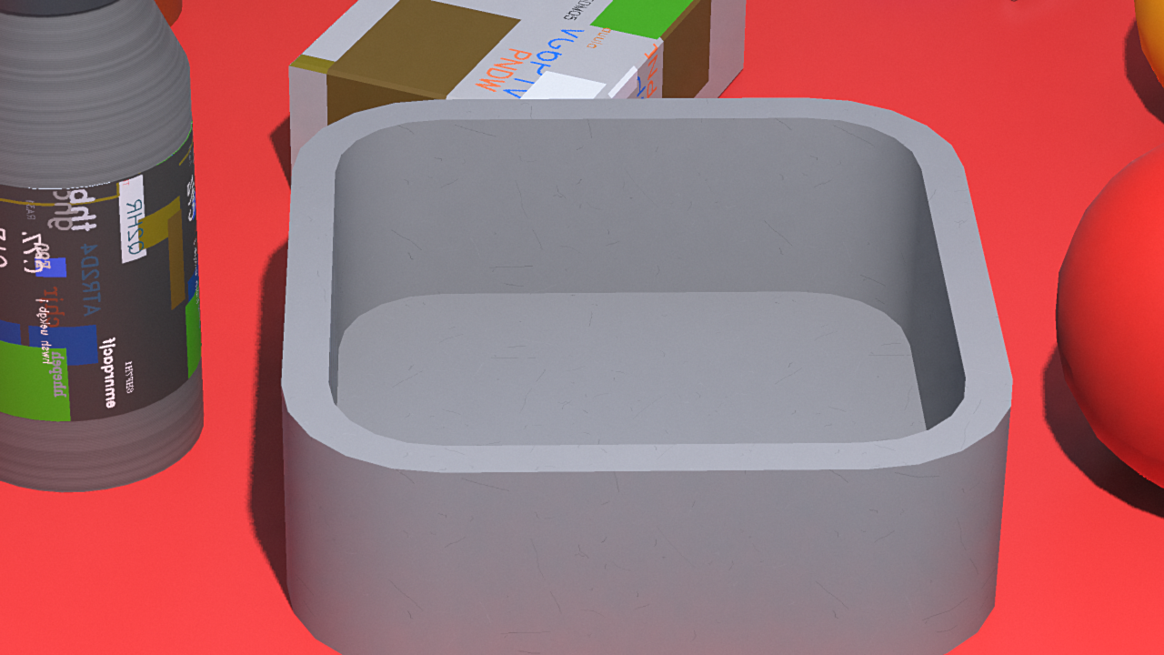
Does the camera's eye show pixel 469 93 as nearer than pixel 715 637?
No

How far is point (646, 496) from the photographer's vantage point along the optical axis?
66.9 cm

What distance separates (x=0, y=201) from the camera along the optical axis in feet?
2.301

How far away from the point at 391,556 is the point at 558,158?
4.74 inches

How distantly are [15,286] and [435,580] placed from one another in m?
0.094

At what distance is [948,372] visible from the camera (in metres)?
0.714

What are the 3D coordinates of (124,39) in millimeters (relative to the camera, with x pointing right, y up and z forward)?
(-77, 48, 697)

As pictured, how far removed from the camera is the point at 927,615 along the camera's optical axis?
2.253 feet

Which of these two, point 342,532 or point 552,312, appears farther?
point 552,312

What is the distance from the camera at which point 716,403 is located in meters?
0.753

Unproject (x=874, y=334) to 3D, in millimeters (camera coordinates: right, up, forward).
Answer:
(55, -1, 774)

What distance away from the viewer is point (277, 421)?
2.465ft

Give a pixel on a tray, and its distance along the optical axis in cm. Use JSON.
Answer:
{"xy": [639, 339], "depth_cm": 77.1}

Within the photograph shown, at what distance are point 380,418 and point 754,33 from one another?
6.83 inches

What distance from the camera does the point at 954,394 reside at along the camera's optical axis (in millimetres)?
706

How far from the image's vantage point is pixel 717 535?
67.3 cm

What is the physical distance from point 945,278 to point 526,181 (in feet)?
0.305

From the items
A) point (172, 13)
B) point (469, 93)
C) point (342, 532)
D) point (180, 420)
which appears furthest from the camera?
point (172, 13)
